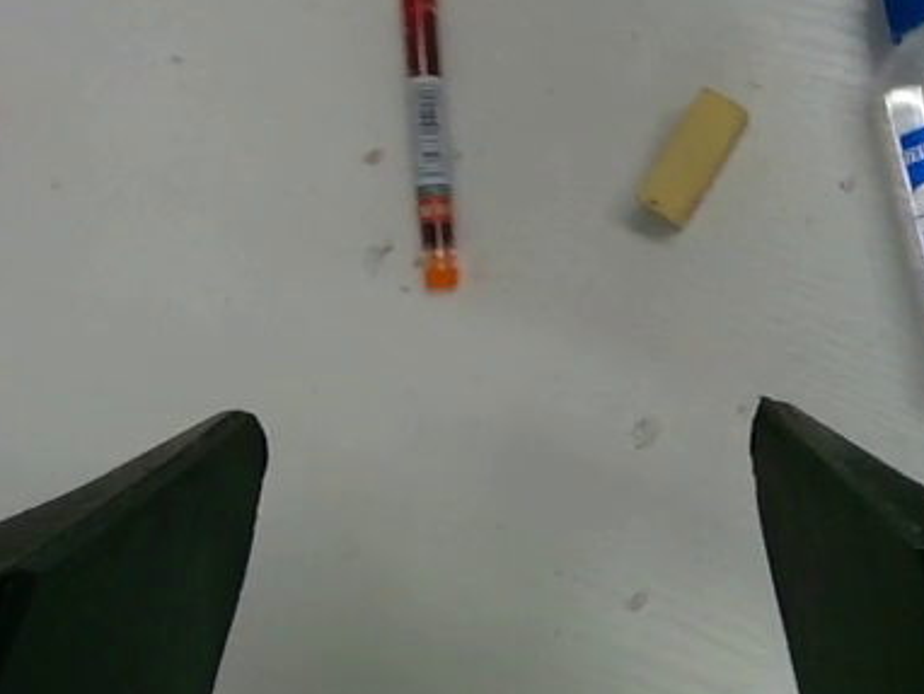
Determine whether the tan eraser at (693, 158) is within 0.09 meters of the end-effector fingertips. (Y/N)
N
